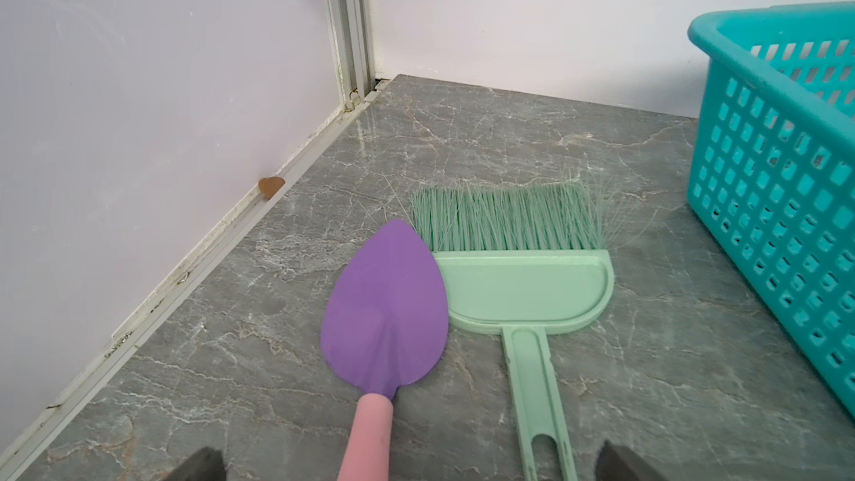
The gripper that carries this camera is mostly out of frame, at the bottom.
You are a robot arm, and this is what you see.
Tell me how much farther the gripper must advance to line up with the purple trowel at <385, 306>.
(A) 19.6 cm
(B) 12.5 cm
B
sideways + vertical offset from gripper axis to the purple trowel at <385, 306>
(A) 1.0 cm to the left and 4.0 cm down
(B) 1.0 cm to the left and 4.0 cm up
A
